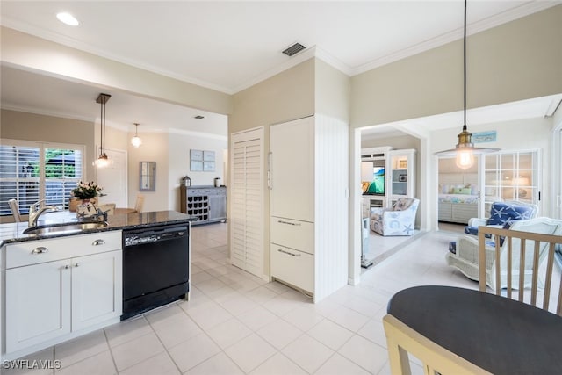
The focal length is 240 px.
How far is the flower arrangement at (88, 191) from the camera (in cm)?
271.5
